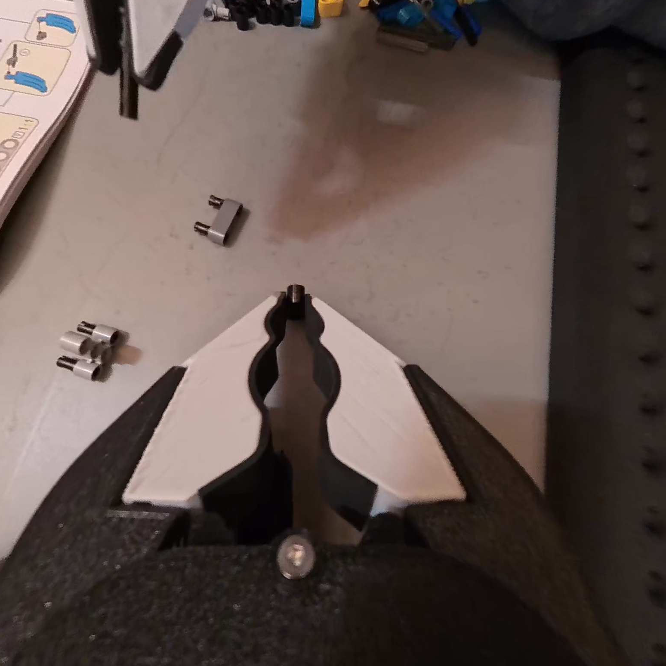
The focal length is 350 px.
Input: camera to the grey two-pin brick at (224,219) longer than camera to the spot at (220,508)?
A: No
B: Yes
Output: B: Yes
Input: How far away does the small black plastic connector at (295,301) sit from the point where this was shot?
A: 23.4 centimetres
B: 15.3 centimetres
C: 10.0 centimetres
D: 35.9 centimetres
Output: B: 15.3 centimetres
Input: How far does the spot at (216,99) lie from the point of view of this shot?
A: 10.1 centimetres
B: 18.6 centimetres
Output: B: 18.6 centimetres
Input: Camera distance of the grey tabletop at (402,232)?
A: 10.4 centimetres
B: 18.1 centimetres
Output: B: 18.1 centimetres
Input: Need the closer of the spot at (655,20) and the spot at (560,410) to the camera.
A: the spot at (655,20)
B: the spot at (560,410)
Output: B: the spot at (560,410)
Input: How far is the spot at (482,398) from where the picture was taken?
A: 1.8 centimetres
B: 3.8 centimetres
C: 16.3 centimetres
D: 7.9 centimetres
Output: C: 16.3 centimetres
